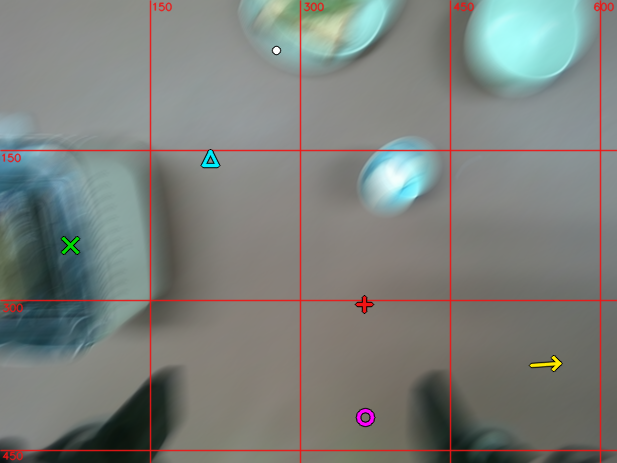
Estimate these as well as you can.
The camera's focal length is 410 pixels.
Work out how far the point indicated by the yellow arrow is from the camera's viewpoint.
~61.9 centimetres.
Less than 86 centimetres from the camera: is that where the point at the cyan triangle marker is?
Yes.
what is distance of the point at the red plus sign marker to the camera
~63.1 centimetres.
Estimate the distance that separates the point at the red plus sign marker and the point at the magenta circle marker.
~19.6 centimetres.
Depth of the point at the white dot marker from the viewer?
~57.8 centimetres.
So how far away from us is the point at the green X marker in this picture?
~46.4 centimetres.
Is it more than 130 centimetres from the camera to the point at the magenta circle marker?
No.
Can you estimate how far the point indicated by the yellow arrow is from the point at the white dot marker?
~63.4 centimetres.
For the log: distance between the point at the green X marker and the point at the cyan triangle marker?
~22.8 centimetres.
